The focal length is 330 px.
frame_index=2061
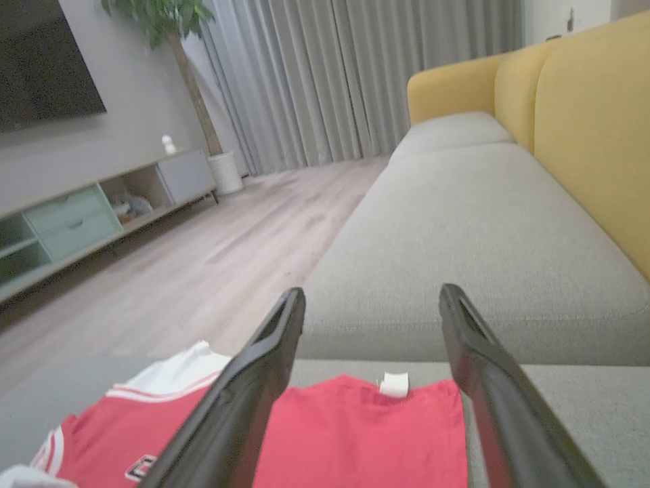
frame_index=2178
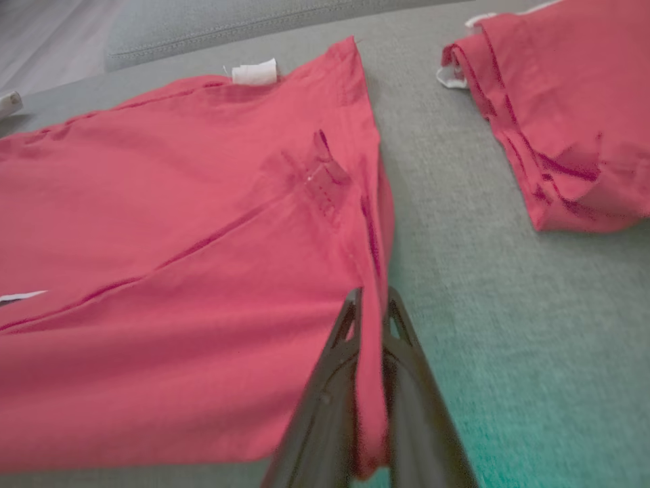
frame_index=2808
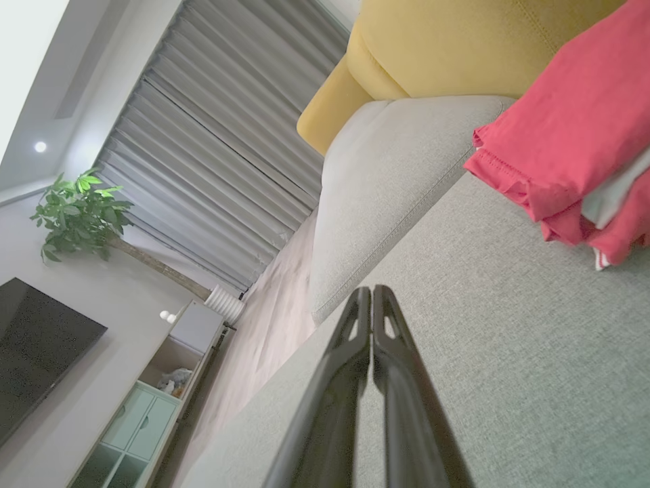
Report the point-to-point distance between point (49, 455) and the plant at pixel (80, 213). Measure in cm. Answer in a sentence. The vector from point (49, 455) to the plant at pixel (80, 213) has a length of 183 centimetres.
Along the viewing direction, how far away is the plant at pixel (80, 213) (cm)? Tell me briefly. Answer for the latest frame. The plant at pixel (80, 213) sits 299 centimetres from the camera.
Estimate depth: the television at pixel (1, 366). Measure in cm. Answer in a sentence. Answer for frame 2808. The photo places the television at pixel (1, 366) at a depth of 208 centimetres.
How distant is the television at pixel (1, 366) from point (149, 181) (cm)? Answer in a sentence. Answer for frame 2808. The direct distance between point (149, 181) and the television at pixel (1, 366) works out to 222 centimetres.
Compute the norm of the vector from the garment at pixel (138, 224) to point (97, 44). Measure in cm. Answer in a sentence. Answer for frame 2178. The vector from the garment at pixel (138, 224) to point (97, 44) has a length of 177 centimetres.
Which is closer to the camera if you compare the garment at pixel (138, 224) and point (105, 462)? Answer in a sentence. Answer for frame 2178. In the depth comparison of the garment at pixel (138, 224) and point (105, 462), the closer one is point (105, 462).
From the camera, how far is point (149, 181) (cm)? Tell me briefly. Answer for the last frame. Point (149, 181) sits 383 centimetres from the camera.
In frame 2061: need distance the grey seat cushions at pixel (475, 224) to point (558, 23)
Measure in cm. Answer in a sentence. The distance from the grey seat cushions at pixel (475, 224) to point (558, 23) is 194 centimetres.
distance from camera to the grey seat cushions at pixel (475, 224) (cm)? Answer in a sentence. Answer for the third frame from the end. Looking through the camera, the grey seat cushions at pixel (475, 224) are about 61 centimetres away.
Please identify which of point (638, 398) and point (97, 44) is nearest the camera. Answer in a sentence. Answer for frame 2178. Between point (638, 398) and point (97, 44), the one that comes first in depth is point (638, 398).
